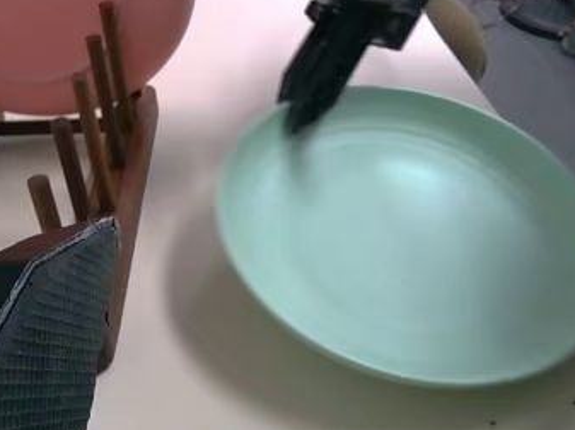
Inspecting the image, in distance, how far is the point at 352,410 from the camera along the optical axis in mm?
268

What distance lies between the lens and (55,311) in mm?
80

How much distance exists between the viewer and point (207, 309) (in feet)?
1.01

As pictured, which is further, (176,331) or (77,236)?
(176,331)

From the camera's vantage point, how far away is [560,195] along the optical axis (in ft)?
1.20

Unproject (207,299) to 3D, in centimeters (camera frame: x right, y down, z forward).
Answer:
(-3.7, 3.9, 31.2)

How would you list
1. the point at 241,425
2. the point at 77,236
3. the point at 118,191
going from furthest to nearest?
the point at 118,191 > the point at 241,425 > the point at 77,236

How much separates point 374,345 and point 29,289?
22.9 centimetres

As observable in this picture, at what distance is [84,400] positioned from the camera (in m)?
0.09

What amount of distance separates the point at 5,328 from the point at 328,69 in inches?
12.69

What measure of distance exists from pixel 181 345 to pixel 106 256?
0.658 ft

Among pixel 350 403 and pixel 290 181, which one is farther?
pixel 290 181

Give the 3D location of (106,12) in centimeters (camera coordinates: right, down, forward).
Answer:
(-9.4, -10.5, 34.4)

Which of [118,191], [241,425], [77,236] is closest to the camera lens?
[77,236]

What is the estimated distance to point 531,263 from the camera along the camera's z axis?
328mm

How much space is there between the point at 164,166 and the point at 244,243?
94 mm

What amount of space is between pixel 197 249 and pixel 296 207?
5.8 cm

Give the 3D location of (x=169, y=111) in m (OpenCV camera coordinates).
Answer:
(-0.076, -0.067, 0.434)

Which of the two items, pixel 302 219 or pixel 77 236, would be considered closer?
pixel 77 236

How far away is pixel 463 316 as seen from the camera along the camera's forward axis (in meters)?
0.30

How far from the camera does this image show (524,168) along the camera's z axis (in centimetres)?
38.2

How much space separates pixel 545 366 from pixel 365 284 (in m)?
0.09

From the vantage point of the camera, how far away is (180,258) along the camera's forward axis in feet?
1.09
